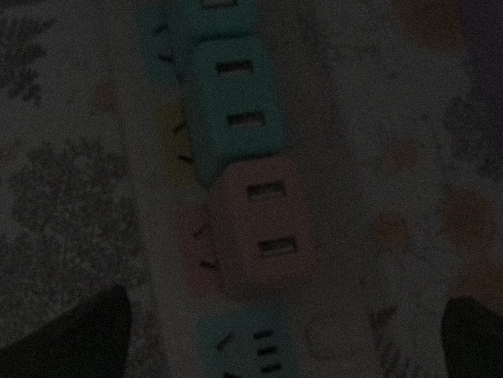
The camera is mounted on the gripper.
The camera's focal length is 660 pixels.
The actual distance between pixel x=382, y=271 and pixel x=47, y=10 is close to 185 millimeters.
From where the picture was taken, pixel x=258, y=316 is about 243 millimeters away.
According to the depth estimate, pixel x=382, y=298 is 284 millimeters from the camera.
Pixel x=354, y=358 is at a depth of 244 millimeters.
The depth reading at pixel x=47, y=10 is 295 millimeters.
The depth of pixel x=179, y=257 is 244 millimeters.
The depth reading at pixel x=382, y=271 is 287 millimeters.
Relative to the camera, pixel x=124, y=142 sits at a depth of 257 millimeters.
